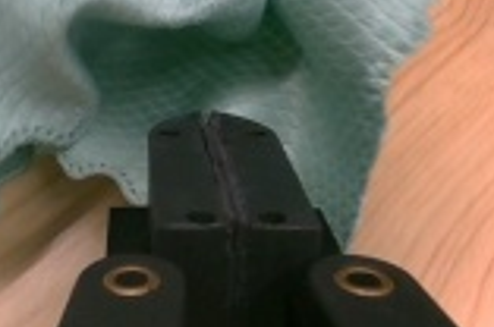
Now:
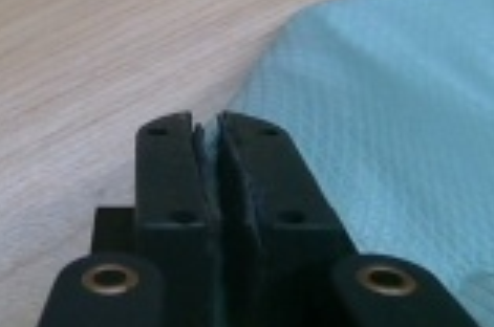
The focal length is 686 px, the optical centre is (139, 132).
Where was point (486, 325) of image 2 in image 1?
hidden
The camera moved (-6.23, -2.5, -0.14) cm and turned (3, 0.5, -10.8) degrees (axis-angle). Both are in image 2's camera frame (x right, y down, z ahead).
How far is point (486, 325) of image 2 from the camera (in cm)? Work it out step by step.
Match in image 1: hidden, so can't triangulate
Depth by eye ≈ 12.5 cm
